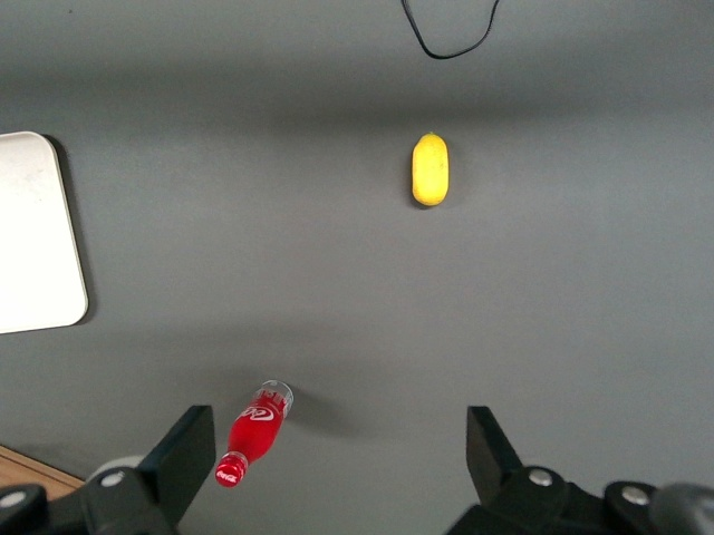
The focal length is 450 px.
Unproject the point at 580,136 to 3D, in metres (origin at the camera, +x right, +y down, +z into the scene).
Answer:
(0.266, -0.157, 0.547)

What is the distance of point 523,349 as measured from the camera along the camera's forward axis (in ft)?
1.938

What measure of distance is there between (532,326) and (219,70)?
51.4 centimetres

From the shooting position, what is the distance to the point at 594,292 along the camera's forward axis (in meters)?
0.576

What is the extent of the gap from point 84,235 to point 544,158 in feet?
1.972

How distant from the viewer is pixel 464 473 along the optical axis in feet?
2.104

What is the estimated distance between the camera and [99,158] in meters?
0.571

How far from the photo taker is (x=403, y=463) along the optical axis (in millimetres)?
620

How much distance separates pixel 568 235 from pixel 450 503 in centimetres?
40.9

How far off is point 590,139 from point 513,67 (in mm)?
130

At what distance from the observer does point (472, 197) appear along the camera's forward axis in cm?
56.1

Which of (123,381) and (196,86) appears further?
(123,381)

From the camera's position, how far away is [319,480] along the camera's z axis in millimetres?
629

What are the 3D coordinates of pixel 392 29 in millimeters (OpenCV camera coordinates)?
(34, -282, 533)

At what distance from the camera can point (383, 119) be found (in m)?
0.552

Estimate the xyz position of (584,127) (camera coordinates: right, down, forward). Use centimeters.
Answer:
(26.9, -16.8, 54.5)

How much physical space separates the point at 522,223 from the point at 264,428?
399mm

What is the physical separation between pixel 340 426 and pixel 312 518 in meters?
0.150

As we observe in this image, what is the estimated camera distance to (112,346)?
60.9 cm

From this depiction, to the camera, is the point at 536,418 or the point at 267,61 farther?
the point at 536,418
